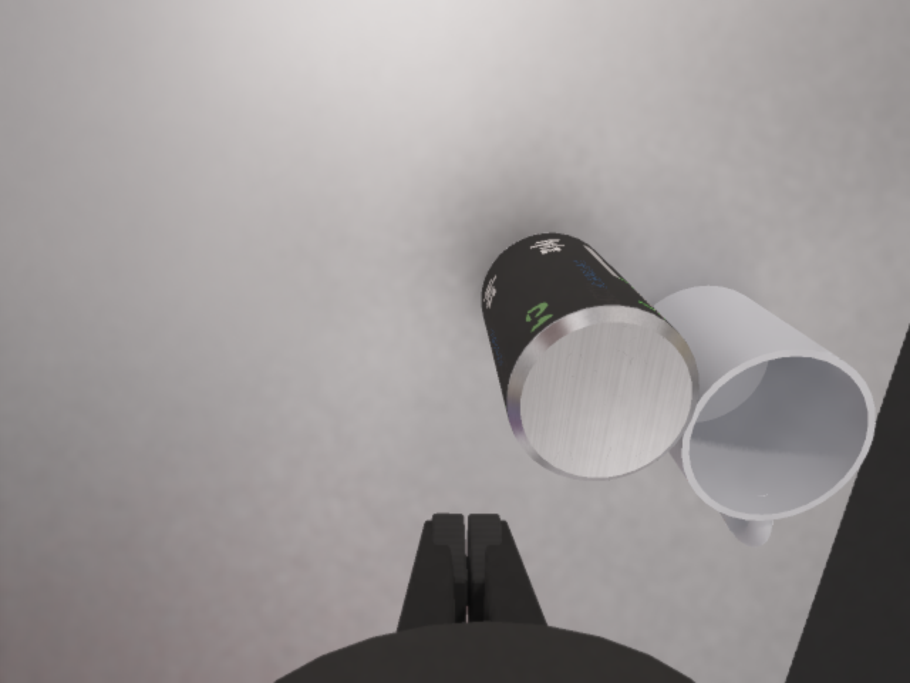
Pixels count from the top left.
forward reach from the fingertips to the mug:
189 mm
the mug lateral offset from the jaws:
right by 160 mm
sideways alignment to the can:
right by 42 mm
EE vertical move in image to aim at the spot at x=850, y=131:
up
sensor-to-can distance:
217 mm
